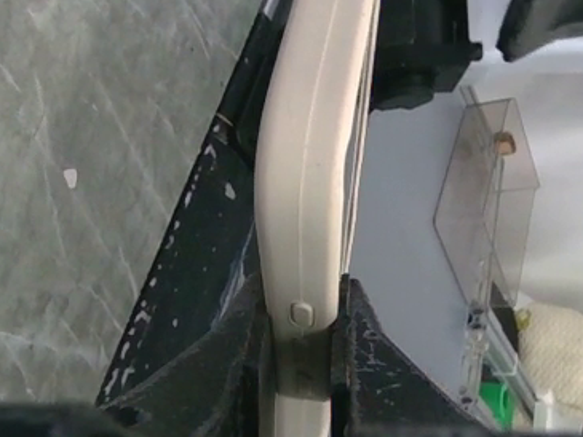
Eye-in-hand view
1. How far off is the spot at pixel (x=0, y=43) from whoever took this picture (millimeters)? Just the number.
338
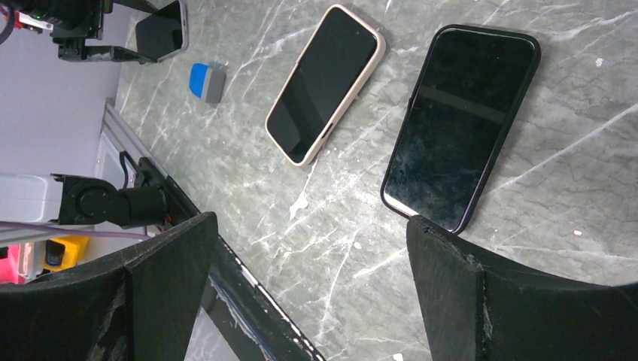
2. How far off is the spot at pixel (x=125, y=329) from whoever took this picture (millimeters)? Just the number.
81
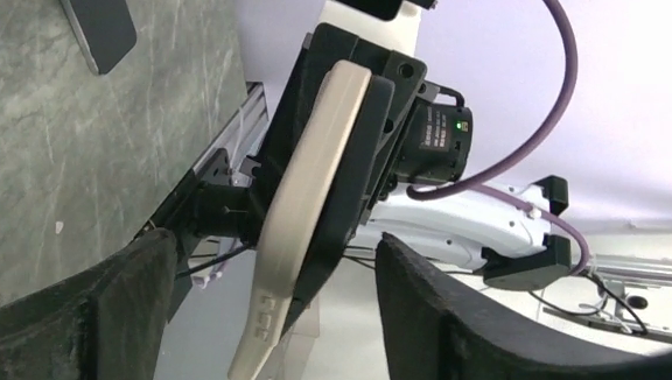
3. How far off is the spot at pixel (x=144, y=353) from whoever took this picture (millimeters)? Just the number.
116
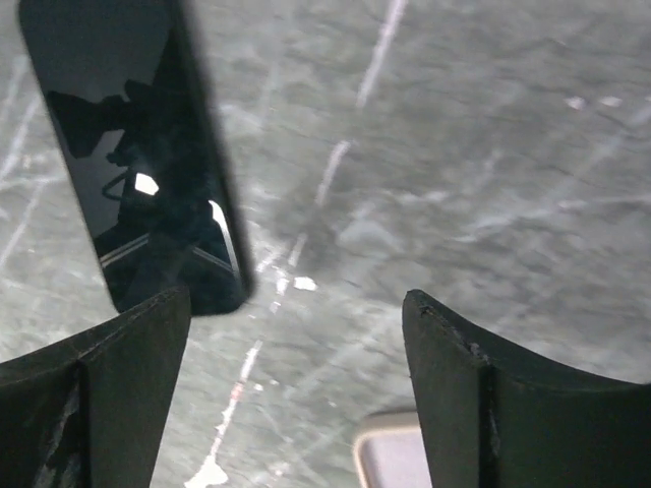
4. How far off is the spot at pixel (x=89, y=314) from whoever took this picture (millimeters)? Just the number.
222
